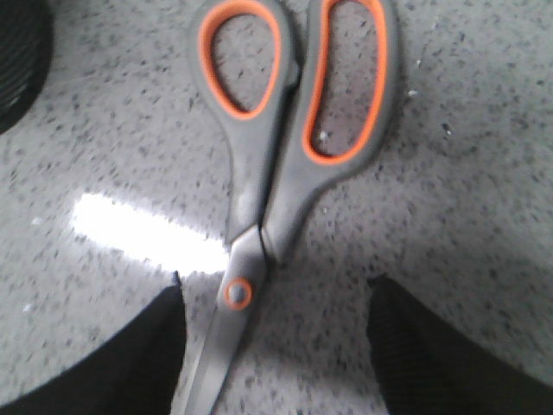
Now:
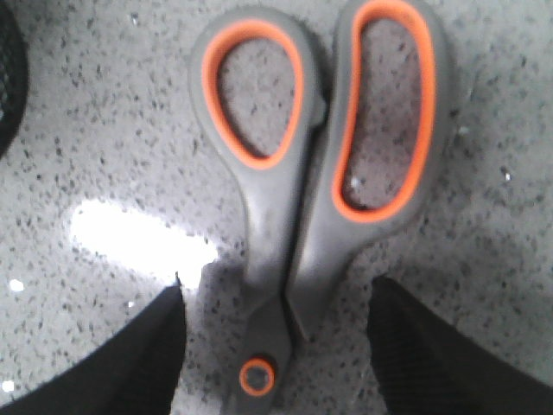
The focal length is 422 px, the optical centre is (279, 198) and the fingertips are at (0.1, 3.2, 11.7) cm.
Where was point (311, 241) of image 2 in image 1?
[284, 180]
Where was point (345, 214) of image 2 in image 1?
[312, 157]
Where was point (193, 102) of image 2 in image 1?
[190, 65]
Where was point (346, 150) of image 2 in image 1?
[315, 102]
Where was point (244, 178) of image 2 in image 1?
[230, 127]
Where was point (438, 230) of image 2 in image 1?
[390, 175]
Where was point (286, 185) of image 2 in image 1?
[264, 134]
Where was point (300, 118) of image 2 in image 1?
[277, 78]
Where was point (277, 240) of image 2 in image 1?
[256, 180]
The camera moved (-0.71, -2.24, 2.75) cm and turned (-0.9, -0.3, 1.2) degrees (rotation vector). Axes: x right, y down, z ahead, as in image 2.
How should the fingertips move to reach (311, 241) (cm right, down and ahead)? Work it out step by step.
Same point in image 1: (284, 180)
Lens distortion: small
Corrected for the turn = (284, 180) rotated by (0.9, 0.3, -1.2) degrees = (286, 173)
Disparity in y = 173 - 241 = -68 px
Pixels from centre = 173 - 198 = -25 px
Depth = (focal length * move down - pixels from centre * move ahead) / disparity = (422 * (-2.24) - (-25) * 2.75) / (-68) = (-945.28 - (-68.75)) / (-68) = -876.53 / (-68) = 12.9 cm
Right of the camera = (x - centre x) * depth / focal length = (311 - 279) * 12.9 / 422 = 1.0 cm
Down from the camera = (y - centre y) * depth / focal length = (241 - 198) * 12.9 / 422 = 1.3 cm
From the fingertips = (right, down, depth) - fingertips = (1.0, 1.3, 12.9) - (0.1, 3.2, 11.7) = (0.9, -1.9, 1.2) cm
Between the fingers? no
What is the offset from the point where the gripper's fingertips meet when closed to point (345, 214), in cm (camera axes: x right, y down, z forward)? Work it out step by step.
Same point in image 1: (312, 157)
Lens distortion: small
Corrected for the turn = (312, 157) rotated by (0.9, 0.3, -1.2) degrees = (313, 150)
Disparity in y = 150 - 214 = -64 px
Pixels from centre = 150 - 198 = -48 px
Depth = (focal length * move down - pixels from centre * move ahead) / disparity = (422 * (-2.24) - (-48) * 2.75) / (-64) = (-945.28 - (-132)) / (-64) = -813.28 / (-64) = 12.7 cm
Right of the camera = (x - centre x) * depth / focal length = (345 - 279) * 12.7 / 422 = 2.0 cm
Down from the camera = (y - centre y) * depth / focal length = (214 - 198) * 12.7 / 422 = 0.5 cm
From the fingertips = (right, down, depth) - fingertips = (2.0, 0.5, 12.7) - (0.1, 3.2, 11.7) = (1.9, -2.7, 1.0) cm
Between the fingers? no
